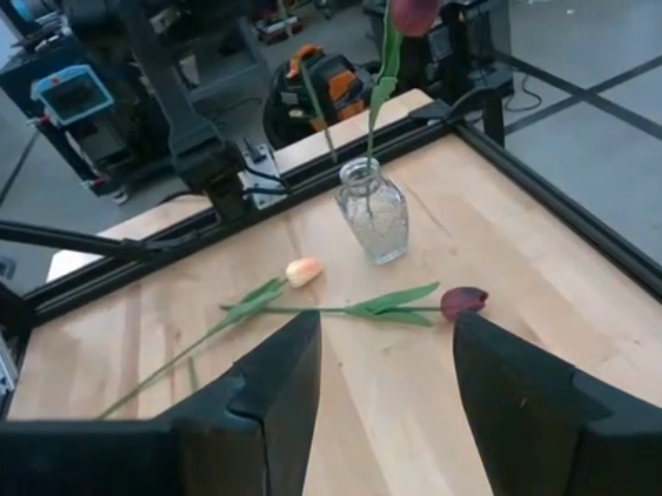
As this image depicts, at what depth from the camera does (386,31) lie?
0.35 metres

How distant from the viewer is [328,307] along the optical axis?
0.53m

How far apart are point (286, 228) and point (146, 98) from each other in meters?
2.36

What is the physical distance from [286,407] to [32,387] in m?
0.68

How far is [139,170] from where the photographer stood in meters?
2.76

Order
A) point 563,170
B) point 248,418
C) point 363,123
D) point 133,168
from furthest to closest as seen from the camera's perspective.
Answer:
point 133,168 → point 563,170 → point 363,123 → point 248,418

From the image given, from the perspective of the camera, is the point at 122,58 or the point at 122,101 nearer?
the point at 122,58

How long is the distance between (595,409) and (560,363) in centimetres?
1.7

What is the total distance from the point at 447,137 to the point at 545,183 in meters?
0.21

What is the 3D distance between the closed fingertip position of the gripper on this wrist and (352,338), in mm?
389

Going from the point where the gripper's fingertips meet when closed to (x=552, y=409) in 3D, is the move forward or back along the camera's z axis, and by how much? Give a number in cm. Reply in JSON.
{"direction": "back", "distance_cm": 4.6}

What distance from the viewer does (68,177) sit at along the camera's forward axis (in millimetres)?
3336

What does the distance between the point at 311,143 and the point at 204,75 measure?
253.4 centimetres

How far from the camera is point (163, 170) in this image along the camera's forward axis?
2.79 meters

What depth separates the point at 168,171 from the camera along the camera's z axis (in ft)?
9.23

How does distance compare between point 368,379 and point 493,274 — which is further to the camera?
point 493,274

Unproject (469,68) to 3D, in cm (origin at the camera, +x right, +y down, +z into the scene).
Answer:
(69.2, -89.7, 219.3)

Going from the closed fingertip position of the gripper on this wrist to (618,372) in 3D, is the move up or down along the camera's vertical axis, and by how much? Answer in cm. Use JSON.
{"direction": "down", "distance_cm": 8.8}

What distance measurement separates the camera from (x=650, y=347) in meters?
0.38

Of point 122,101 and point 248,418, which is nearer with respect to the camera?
point 248,418

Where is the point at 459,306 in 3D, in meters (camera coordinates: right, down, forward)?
(0.130, 0.059, 0.442)

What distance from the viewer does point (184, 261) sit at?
69.3 centimetres

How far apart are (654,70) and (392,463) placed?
2.48 meters

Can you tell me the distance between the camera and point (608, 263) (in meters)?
0.45

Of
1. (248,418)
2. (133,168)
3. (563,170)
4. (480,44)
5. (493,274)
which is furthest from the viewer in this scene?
(133,168)

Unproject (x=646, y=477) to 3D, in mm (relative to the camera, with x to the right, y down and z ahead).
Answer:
(34, 25, 46)

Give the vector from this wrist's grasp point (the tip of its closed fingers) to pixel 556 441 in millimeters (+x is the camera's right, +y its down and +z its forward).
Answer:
(18, 9, -46)
